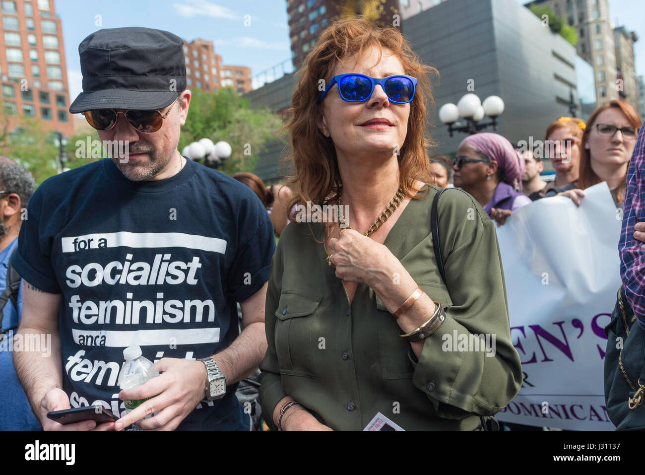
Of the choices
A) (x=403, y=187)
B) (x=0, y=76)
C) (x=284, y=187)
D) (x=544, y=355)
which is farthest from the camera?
(x=0, y=76)

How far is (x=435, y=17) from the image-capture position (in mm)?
45375

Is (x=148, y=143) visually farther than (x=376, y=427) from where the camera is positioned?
Yes

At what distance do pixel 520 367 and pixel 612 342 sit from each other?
1.72 feet

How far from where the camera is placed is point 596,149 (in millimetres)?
3473

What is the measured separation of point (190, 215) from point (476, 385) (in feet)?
4.27

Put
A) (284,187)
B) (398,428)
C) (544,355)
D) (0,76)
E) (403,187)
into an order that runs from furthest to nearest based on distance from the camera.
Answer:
(0,76) > (544,355) > (284,187) > (403,187) > (398,428)

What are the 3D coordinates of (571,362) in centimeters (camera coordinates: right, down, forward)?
(158, 79, 309)

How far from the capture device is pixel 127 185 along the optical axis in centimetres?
209

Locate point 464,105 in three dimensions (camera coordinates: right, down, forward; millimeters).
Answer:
(3402, -3147, 11648)

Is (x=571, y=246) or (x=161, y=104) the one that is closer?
(x=161, y=104)

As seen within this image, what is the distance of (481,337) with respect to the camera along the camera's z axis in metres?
1.51

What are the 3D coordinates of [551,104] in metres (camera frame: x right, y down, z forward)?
(25.03, -14.45, 53.09)

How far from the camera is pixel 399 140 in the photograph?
72.9 inches

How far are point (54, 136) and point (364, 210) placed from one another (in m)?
53.6

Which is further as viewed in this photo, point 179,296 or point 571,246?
point 571,246

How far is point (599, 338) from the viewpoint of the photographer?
118 inches

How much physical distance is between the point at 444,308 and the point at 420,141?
79 centimetres

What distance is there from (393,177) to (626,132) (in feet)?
7.85

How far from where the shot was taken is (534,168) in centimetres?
606

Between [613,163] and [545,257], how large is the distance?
2.89 feet

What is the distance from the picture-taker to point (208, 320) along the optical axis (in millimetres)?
2029
